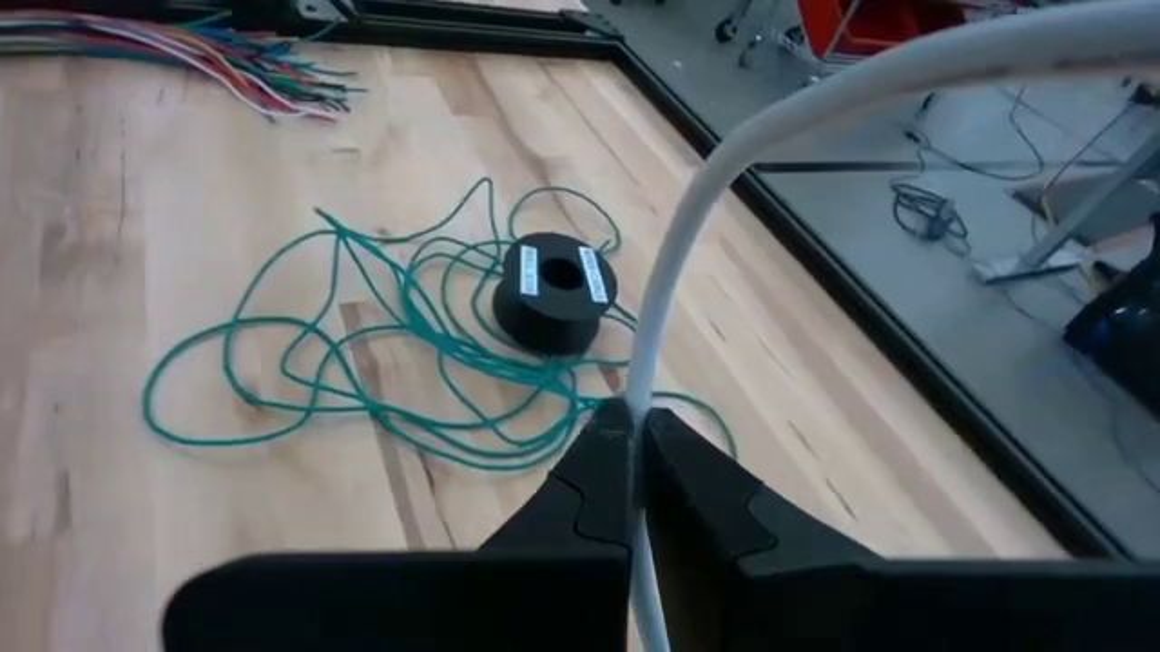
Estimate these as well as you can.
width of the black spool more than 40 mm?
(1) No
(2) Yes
(2) Yes
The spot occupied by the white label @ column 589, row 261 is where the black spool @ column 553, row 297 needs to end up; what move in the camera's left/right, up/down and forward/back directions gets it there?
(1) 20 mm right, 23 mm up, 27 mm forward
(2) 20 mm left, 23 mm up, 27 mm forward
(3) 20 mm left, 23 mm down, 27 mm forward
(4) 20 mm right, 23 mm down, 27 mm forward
(1) 20 mm right, 23 mm up, 27 mm forward
